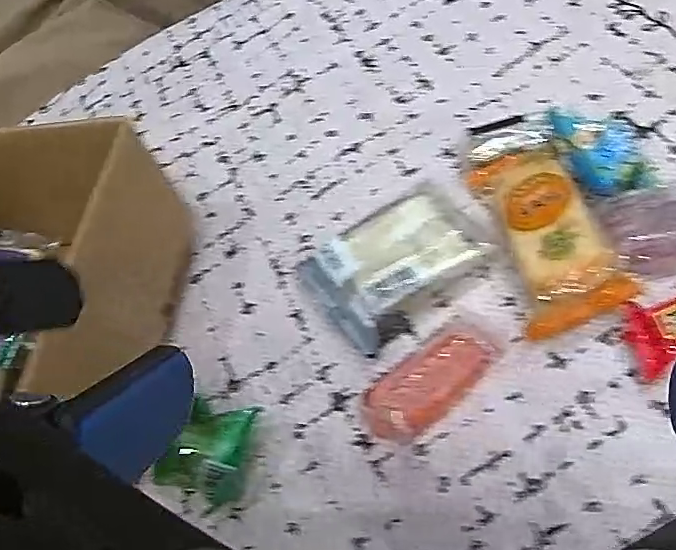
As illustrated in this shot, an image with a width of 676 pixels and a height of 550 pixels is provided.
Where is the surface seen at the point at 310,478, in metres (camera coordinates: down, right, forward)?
(0.087, -0.013, 0.309)

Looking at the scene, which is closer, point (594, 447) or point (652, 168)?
point (594, 447)

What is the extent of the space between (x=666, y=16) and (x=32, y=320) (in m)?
0.364

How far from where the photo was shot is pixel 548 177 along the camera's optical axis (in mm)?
314

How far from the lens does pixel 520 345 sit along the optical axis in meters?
0.306

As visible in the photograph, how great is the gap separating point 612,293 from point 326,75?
0.259m

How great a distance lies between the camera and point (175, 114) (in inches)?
19.57

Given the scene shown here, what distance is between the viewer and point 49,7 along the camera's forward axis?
2.801 feet

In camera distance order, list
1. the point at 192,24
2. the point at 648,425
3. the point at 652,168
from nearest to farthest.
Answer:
the point at 648,425
the point at 652,168
the point at 192,24

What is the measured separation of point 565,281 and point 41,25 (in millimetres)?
791

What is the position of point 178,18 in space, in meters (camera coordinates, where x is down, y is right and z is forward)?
(-0.327, -0.214, 0.916)

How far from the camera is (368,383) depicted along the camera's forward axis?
1.064 feet

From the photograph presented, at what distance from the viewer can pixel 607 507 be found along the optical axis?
254mm

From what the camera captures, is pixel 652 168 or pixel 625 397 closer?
pixel 625 397

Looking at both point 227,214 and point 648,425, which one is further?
point 227,214

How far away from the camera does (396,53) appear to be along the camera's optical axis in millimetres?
452

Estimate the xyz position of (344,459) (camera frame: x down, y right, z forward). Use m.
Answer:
(0.078, 0.002, 0.309)

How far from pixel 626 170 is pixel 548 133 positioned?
42 millimetres

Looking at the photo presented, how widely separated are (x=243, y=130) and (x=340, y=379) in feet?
0.665

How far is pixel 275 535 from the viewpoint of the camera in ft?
0.980

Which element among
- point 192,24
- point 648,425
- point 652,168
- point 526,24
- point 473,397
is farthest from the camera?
point 192,24

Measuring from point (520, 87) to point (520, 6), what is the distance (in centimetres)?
7.4

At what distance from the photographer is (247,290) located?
0.387 m
